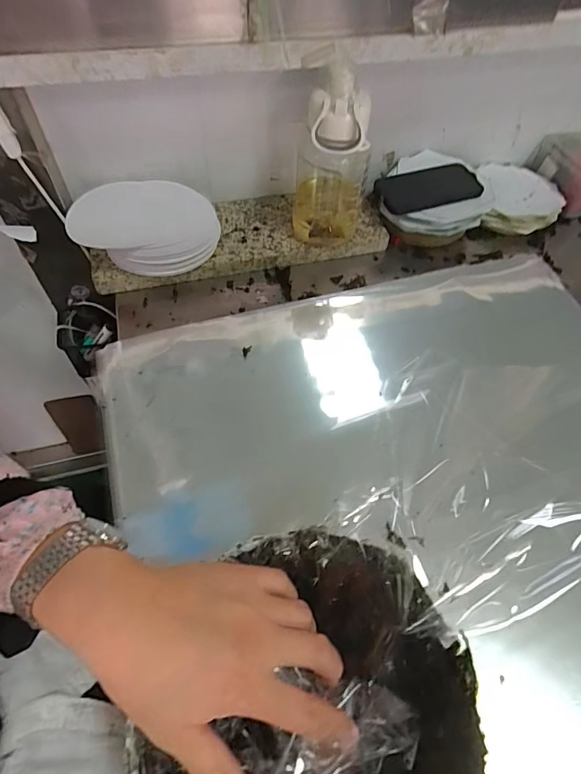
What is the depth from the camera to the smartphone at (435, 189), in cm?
61.1
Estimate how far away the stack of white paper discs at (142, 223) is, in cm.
53.1
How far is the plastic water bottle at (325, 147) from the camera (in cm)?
52.6
